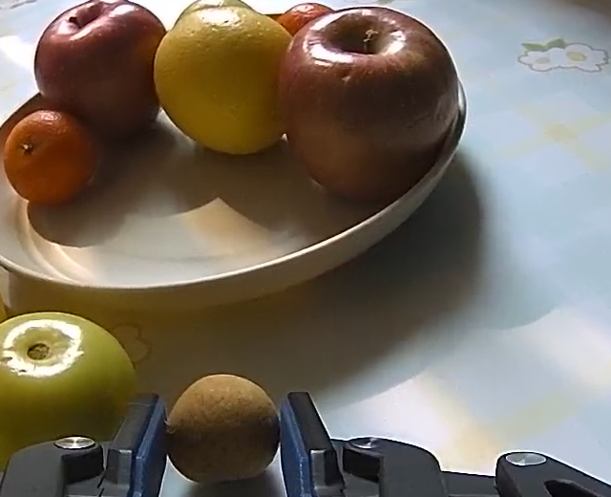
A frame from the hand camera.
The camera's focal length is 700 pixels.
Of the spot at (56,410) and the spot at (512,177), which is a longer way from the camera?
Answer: The spot at (512,177) is more distant.
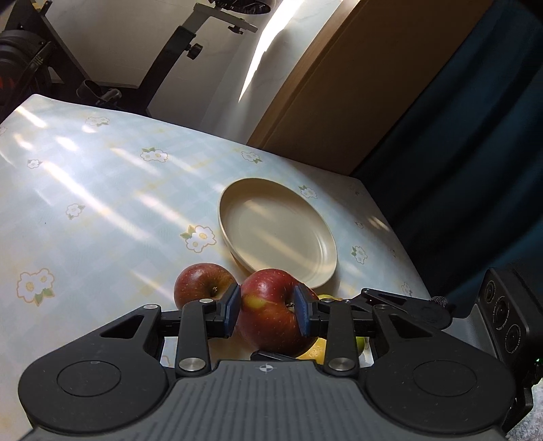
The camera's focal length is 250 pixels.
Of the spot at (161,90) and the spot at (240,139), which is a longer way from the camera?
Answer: The spot at (161,90) is more distant.
